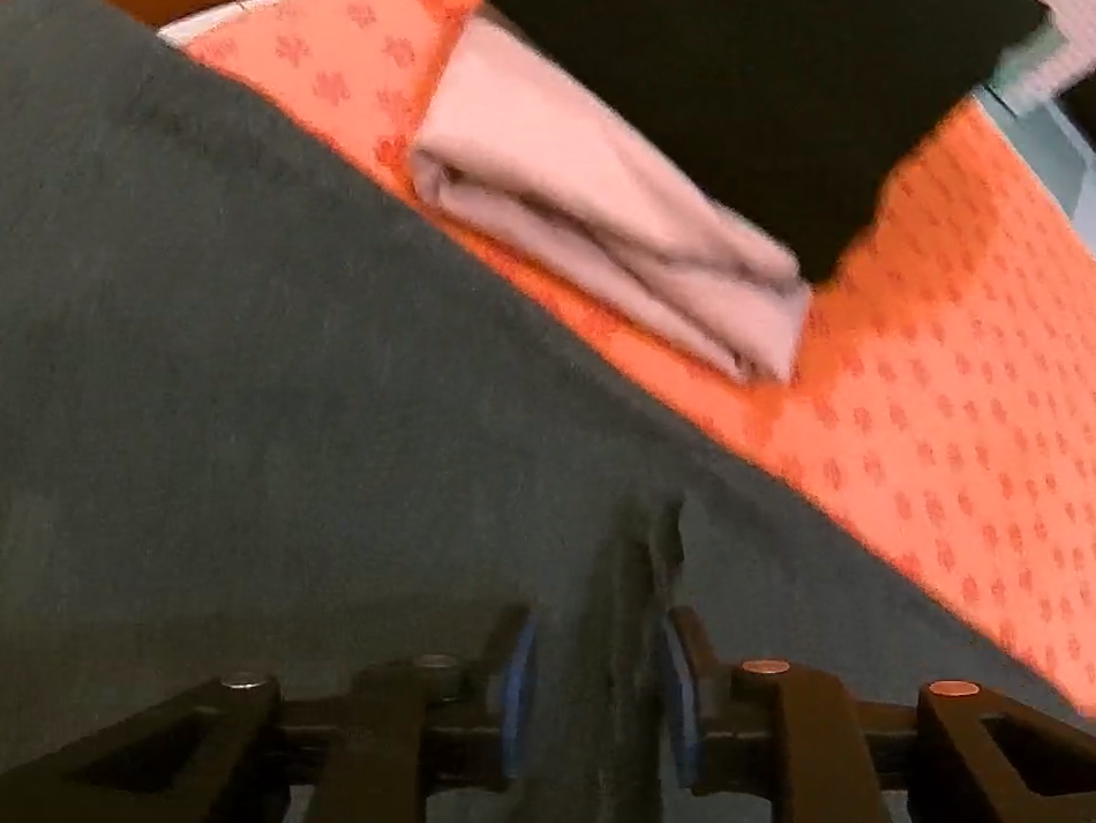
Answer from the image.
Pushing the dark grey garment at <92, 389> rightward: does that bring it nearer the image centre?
Yes.
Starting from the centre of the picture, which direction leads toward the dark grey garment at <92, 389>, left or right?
Left.
